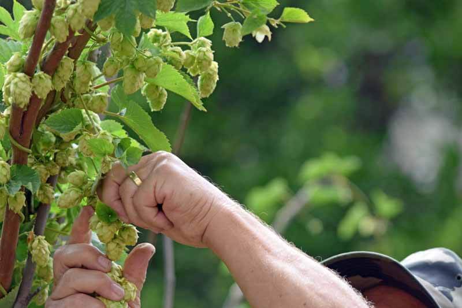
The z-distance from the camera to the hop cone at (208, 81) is 109.3 centimetres.
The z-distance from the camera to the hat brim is 146.3 centimetres.
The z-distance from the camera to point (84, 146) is 104.9 centimetres.
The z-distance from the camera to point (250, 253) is 114.5 centimetres.
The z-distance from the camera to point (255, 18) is 105.6 centimetres.
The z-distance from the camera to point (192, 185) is 113.0 centimetres.
